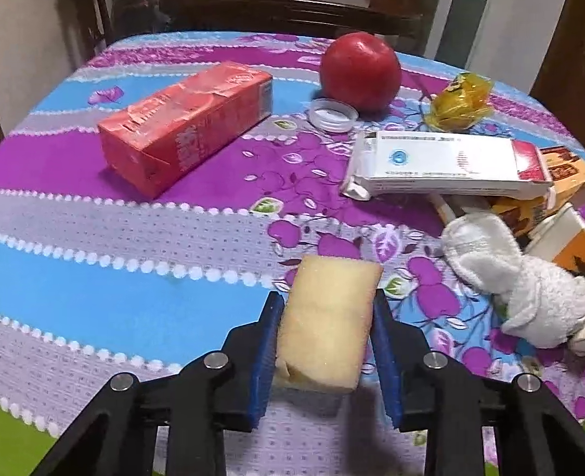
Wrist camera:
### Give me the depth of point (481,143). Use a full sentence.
The range from the camera to point (481,143) is 0.178 m.

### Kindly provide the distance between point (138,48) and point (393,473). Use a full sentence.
The real-world distance between point (138,48) and point (393,473) is approximately 0.517 m.

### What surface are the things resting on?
A colourful striped, patterned cloth

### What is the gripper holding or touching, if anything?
The gripper has a tan, block-shaped object between its black fingers.

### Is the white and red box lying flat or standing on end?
The white and red box is lying flat on its side.

